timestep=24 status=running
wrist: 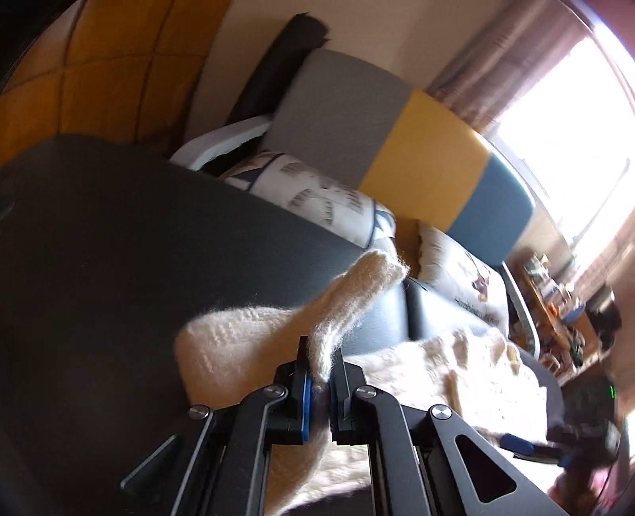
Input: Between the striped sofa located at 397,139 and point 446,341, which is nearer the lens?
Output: point 446,341
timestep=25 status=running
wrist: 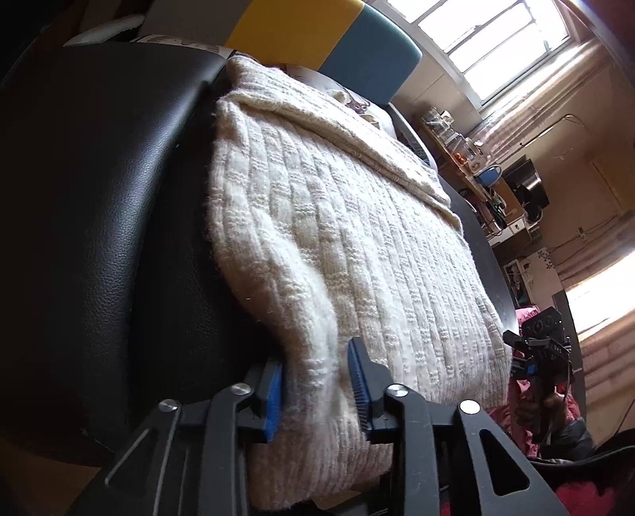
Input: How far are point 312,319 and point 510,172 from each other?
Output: approx. 264.2cm
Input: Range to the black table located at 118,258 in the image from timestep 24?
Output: approx. 19.0cm
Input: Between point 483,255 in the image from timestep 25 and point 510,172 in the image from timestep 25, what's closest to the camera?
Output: point 483,255 in the image from timestep 25
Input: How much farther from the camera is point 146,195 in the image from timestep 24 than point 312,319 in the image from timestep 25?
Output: 14.4cm
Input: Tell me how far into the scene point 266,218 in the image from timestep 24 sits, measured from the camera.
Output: approx. 32.6cm
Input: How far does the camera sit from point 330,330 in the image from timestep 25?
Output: approx. 12.6cm
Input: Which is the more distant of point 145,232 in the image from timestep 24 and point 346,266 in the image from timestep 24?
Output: point 346,266 in the image from timestep 24
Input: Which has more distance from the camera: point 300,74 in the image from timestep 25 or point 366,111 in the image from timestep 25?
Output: point 366,111 in the image from timestep 25
